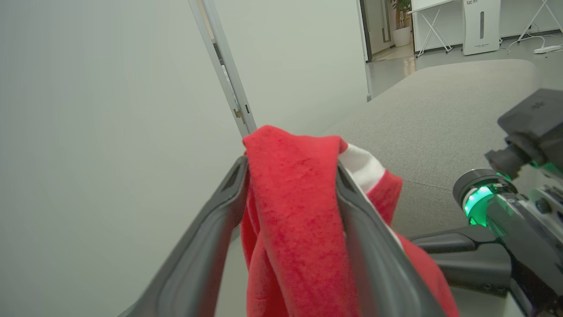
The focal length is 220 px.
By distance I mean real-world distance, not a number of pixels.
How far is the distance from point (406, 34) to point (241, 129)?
194.22 inches

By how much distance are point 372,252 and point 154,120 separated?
2.391 feet

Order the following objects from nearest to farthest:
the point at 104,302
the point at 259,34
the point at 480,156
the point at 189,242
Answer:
the point at 189,242
the point at 480,156
the point at 104,302
the point at 259,34

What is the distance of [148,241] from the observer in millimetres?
675

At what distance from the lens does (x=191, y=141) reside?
73.2 cm

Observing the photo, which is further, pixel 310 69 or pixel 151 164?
pixel 310 69

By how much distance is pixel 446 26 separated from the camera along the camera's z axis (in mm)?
3103

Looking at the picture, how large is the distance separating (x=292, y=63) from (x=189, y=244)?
1009mm

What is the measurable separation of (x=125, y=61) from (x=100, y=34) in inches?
3.25

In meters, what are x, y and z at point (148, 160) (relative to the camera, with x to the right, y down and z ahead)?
(-0.406, 0.025, 0.650)

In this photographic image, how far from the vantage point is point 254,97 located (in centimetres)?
86.9

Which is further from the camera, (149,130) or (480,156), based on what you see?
(149,130)

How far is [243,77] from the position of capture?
0.827 meters

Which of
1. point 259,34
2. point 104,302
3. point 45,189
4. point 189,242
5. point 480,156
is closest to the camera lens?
point 189,242

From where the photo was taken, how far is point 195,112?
730mm

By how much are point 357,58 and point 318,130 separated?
54.7cm

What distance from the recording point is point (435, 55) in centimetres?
321.0

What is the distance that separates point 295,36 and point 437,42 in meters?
3.531

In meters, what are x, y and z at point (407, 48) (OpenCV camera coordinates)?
(2.580, -2.112, 4.299)

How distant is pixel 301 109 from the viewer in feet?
3.439

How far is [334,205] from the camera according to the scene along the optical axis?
0.090 metres

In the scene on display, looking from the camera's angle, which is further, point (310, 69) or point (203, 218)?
point (310, 69)

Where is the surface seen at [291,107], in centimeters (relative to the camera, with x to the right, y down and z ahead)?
(5.0, -20.6, 100.5)
